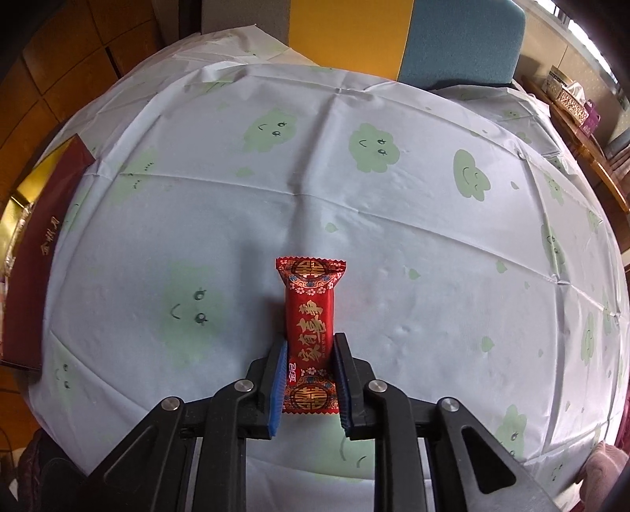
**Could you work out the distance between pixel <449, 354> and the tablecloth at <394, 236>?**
85 mm

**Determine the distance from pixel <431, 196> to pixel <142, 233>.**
226 mm

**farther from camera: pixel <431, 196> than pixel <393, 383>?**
yes

